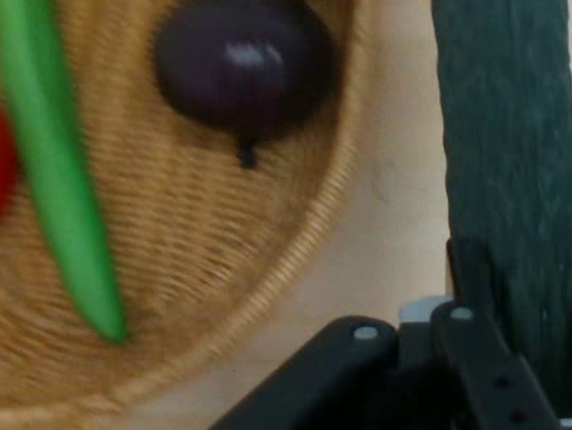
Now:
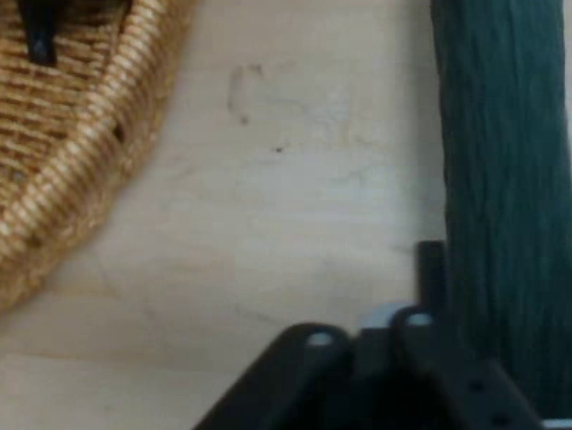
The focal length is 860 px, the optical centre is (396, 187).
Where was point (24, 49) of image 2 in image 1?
[236, 160]
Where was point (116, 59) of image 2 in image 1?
[328, 180]
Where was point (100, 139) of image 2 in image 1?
[321, 230]
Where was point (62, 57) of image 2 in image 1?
[259, 162]
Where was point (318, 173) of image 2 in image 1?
[440, 236]
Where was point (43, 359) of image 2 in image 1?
[265, 369]
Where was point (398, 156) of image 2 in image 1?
hidden
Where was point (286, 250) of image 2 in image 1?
[421, 290]
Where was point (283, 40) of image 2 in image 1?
[408, 143]
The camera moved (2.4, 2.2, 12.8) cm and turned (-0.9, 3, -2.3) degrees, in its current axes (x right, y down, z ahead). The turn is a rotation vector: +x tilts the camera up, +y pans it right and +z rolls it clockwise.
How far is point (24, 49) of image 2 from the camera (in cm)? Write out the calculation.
Same point in image 1: (236, 160)
Lens distortion: small
Corrected for the turn = (236, 160) rotated by (0.9, -3, 2.3) degrees = (190, 139)
Disparity in x = 190 − 24 = 166 px
Pixels from centre = 190 − 396 = -206 px
Depth = (focal length × move right − pixels from centre × move ahead) ÷ disparity = (860 × 2.4 − (-206) × 12.8) ÷ 166 = (2064 − (-2636.8)) ÷ 166 = 4700.8 ÷ 166 = 28.3 cm
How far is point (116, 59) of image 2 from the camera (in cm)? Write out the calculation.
Same point in image 1: (328, 180)
Lens distortion: small
Corrected for the turn = (328, 180) rotated by (0.9, -3, 2.3) degrees = (283, 163)
Disparity in x = 283 − 116 = 167 px
Pixels from centre = 283 − 396 = -113 px
Depth = (focal length × move right − pixels from centre × move ahead) ÷ disparity = (860 × 2.4 − (-113) × 12.8) ÷ 167 = (2064 − (-1446.4)) ÷ 167 = 3510.4 ÷ 167 = 21.0 cm
